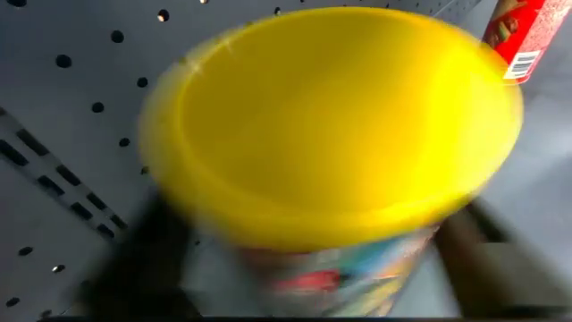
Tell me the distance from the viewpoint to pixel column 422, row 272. Around 23.0 centimetres.
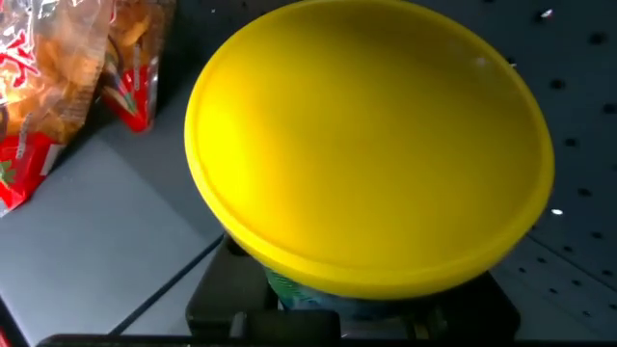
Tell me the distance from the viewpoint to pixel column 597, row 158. Around 17.8 centimetres.
